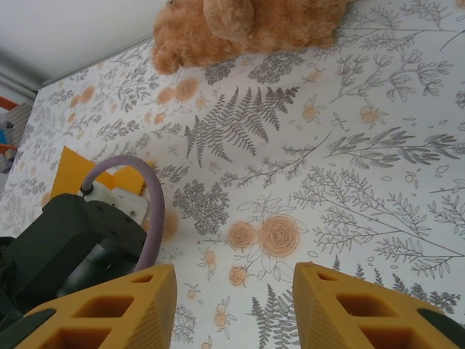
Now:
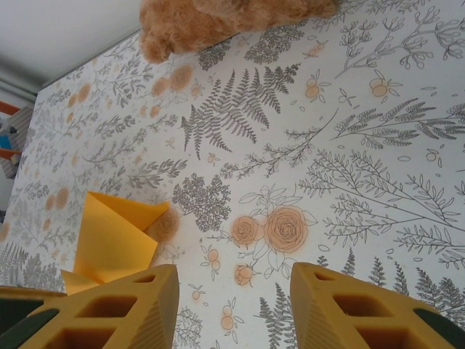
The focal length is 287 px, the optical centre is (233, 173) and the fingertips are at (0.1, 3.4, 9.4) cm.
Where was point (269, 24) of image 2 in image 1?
[274, 50]
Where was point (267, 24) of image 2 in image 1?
[272, 49]
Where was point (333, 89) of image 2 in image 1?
[327, 112]
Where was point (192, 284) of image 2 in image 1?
[188, 283]
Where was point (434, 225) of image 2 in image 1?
[409, 238]
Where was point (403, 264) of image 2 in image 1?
[381, 270]
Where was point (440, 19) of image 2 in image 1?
[422, 61]
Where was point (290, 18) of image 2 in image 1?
[293, 47]
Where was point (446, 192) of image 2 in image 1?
[420, 210]
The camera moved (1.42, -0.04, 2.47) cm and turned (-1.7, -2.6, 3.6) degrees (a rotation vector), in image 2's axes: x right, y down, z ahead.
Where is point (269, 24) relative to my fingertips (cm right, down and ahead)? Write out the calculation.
Same point in image 1: (274, 50)
Lens distortion: small
With the camera's turn undone = (274, 50) rotated by (1.7, 2.6, -3.6) degrees = (280, 36)
Parallax in y = 36 - 24 = 12 px
Pixels from centre = 36 - 173 = -137 px
Depth = (focal length * move down - pixels from centre * move ahead) / parallax = (287 * (-0.04) - (-137) * 2.47) / 12 = (-11.48 - (-338.39)) / 12 = 326.91 / 12 = 27.2 cm
Right of the camera ~ 3.5 cm
Down from the camera ~ -14.3 cm
From the fingertips = (right, down, depth) - fingertips = (3.5, -14.3, 27.2) - (0.1, 3.4, 9.4) = (3.4, -17.7, 17.8) cm
Between the fingers? no
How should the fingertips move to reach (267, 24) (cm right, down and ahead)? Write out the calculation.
Same point in image 1: (272, 49)
Lens distortion: small
With the camera's turn undone = (272, 49) rotated by (1.7, 2.6, -3.6) degrees = (278, 35)
Parallax in x = 278 - 267 = 11 px
Pixels from centre = 278 - 233 = 45 px
Depth = (focal length * move right - pixels from centre * move ahead) / parallax = (287 * 1.42 - 45 * 2.47) / 11 = (407.54 - 111.15) / 11 = 296.39 / 11 = 26.9 cm
Right of the camera ~ 3.2 cm
Down from the camera ~ -14.1 cm
From the fingertips = (right, down, depth) - fingertips = (3.2, -14.1, 26.9) - (0.1, 3.4, 9.4) = (3.1, -17.5, 17.5) cm
Between the fingers? no
